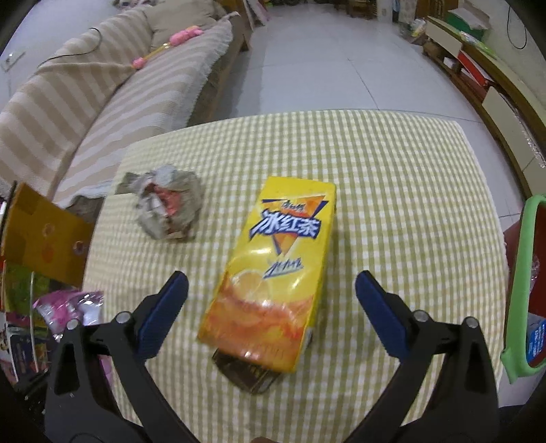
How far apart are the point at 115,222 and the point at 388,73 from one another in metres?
1.475

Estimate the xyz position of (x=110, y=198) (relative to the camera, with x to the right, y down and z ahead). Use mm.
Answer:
(-249, -24, 255)

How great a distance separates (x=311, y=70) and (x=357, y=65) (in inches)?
12.36

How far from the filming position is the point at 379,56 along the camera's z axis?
104.6 centimetres

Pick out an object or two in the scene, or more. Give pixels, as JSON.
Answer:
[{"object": "cardboard box", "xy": [41, 232]}]

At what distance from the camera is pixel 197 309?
0.542 ft

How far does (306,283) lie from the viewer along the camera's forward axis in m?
0.108

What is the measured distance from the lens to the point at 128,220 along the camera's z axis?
0.226 m

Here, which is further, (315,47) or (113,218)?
(315,47)

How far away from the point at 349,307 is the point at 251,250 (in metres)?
0.090

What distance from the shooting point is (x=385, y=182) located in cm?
18.1

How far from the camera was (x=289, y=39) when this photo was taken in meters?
1.371

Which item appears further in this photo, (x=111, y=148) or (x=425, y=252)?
(x=111, y=148)

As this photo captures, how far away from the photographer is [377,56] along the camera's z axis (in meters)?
1.049

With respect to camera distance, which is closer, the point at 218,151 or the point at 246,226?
the point at 246,226

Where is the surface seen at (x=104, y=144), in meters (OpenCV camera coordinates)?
(-0.501, -0.207, 0.457)

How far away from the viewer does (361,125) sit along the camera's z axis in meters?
0.216

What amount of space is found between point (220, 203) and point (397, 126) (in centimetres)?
22.6
